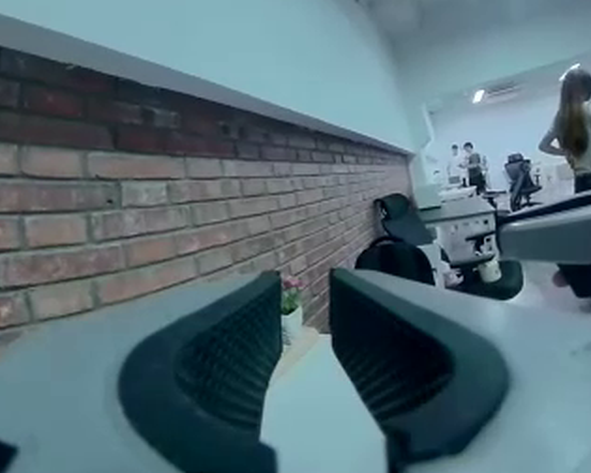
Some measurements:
Give me the range from the camera to the spot at [94, 199]. Measure in m.
0.47

hey which is further back, the spot at [188, 21] or the spot at [539, 162]
spot at [539, 162]

checking depth order, the spot at [500, 139] or the spot at [237, 198] nearer the camera?
spot at [237, 198]

